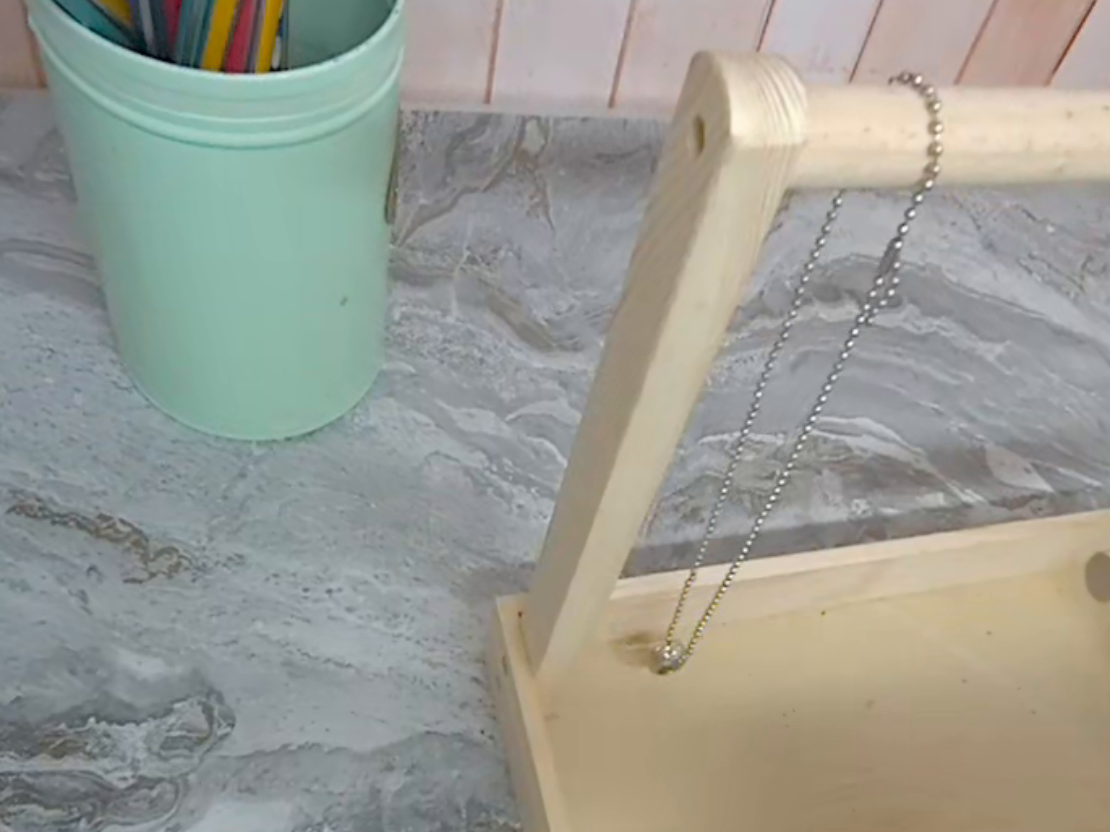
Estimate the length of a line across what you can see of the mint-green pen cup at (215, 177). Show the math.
Real span ≈ 10.5 cm
Edges: (78, 212), (396, 133)
Span in the image = √((396 − 78)² + (212 − 133)²) = 328 px
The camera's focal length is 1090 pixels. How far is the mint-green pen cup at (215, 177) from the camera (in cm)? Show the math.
Distance = focal length × real span / span in the image = 1090 × 10.5 / 328 = 34.9 cm
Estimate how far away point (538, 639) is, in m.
0.35
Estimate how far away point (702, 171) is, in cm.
19.5
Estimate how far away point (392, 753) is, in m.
0.38
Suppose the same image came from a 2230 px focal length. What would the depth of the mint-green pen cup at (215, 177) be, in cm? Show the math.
Distance = focal length × real span / span in the image = 2230 × 10.5 / 328 = 71.4 cm
